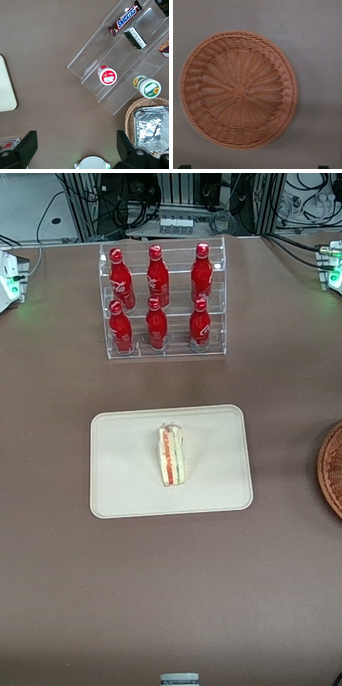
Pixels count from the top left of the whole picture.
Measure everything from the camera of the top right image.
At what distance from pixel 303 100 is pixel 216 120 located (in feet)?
0.798

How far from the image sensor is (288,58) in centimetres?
55.3

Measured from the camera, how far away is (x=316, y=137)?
0.561 meters

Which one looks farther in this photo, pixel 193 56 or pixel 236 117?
pixel 236 117

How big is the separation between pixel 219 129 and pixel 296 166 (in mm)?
236

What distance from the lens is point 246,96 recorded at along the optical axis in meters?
0.567

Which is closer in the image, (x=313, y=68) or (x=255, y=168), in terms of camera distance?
(x=313, y=68)

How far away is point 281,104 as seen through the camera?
0.541 metres

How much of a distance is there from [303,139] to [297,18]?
0.314 metres

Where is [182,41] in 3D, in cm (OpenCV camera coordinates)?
(-20.0, -11.2, 59.6)

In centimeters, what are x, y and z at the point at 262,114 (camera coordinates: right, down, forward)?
(1.4, 7.9, 56.3)

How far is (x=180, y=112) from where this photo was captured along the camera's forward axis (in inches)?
24.36

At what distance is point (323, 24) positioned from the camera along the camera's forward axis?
1.741ft

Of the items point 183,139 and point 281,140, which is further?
point 183,139

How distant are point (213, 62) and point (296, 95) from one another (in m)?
0.233

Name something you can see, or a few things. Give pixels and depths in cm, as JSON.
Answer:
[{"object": "basket", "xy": [238, 88], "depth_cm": 56.9}]

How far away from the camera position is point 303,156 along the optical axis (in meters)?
0.572

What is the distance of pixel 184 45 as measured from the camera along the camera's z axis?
0.596 m
